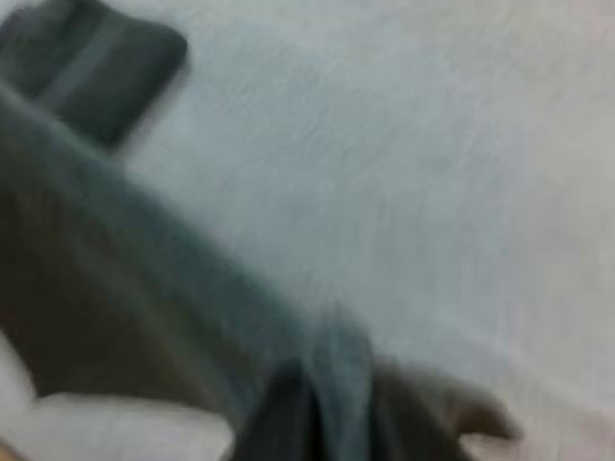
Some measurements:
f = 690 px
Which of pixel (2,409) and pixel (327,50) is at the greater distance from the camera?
pixel (327,50)

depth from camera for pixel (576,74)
0.50 meters

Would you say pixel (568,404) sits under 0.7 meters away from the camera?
yep

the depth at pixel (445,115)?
0.50 meters

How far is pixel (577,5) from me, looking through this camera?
0.53 meters

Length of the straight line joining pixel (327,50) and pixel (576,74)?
0.18 meters

